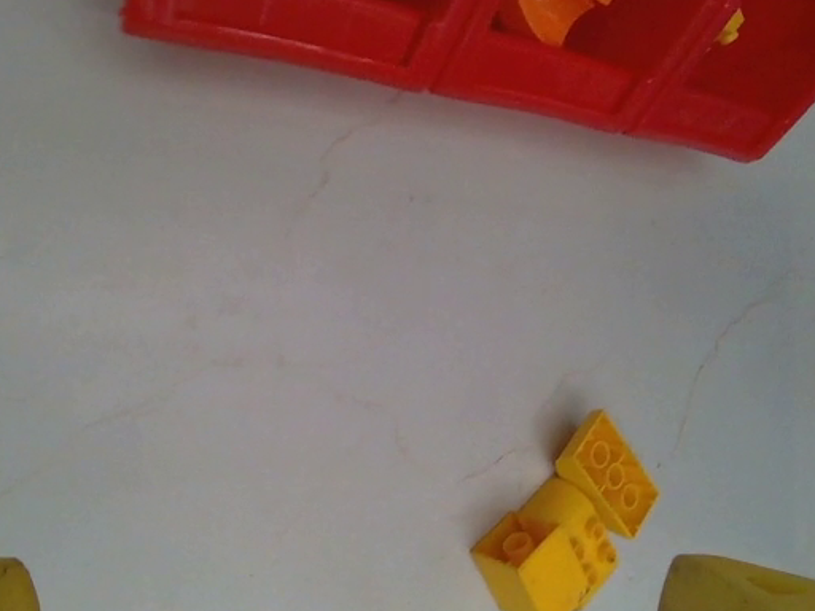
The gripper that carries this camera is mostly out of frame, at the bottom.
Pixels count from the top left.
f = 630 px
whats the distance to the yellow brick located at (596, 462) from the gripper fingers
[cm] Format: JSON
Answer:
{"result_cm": 25.0}
